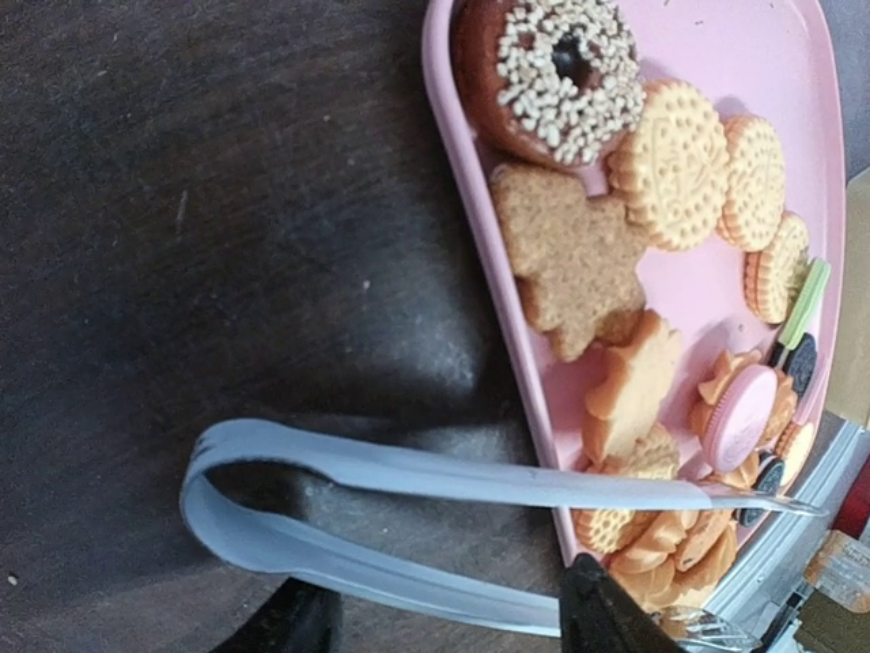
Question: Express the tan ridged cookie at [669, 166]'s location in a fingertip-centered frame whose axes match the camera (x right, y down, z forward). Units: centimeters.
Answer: (5.6, -9.7, 0.9)

